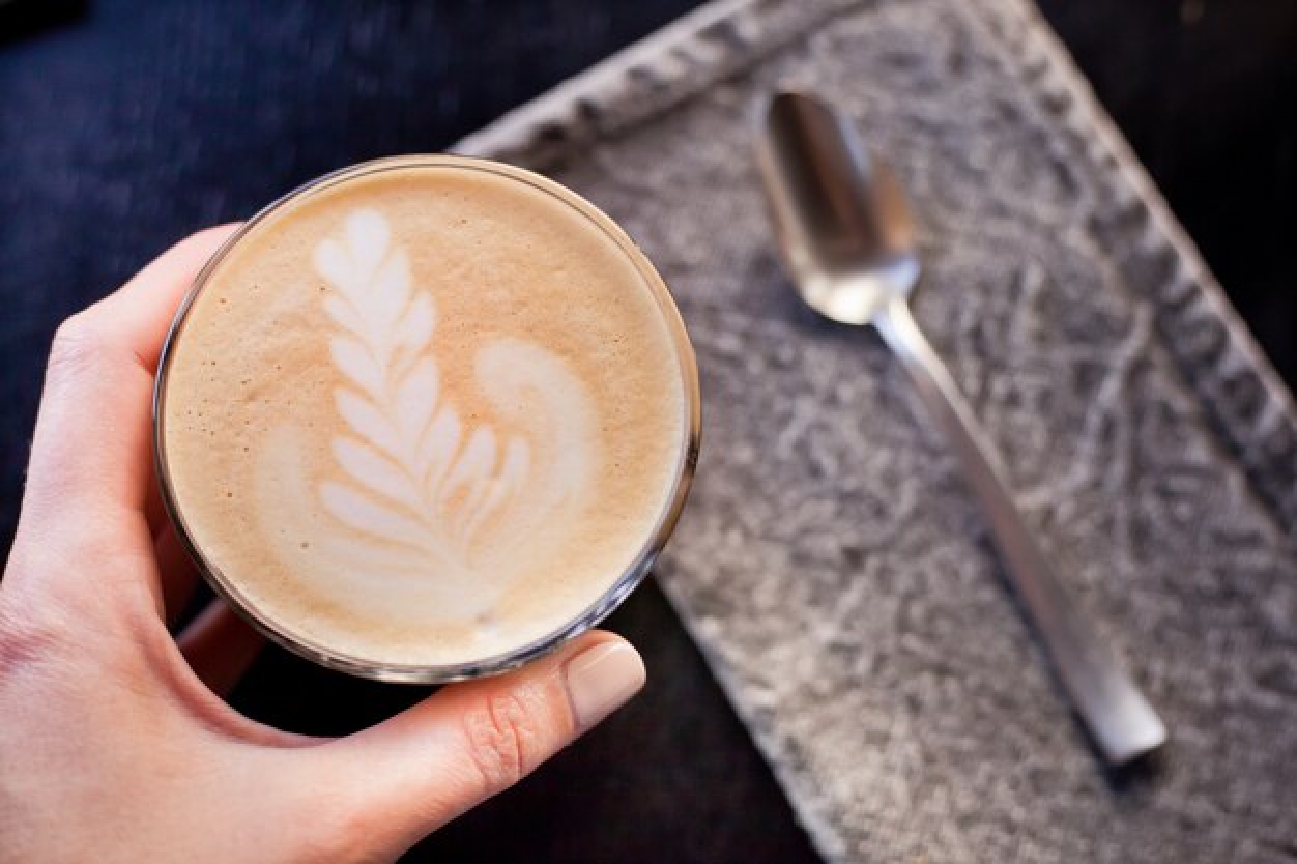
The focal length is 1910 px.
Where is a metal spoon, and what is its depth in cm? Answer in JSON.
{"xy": [877, 286], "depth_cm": 35.9}
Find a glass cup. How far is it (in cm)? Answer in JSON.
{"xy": [614, 583], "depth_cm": 29.0}
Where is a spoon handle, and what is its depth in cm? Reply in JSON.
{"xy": [1028, 564], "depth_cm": 34.9}
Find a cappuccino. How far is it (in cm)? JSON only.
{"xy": [425, 417], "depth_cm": 29.2}
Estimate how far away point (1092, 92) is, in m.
0.384
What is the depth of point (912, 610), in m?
0.354
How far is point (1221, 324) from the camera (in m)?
0.364
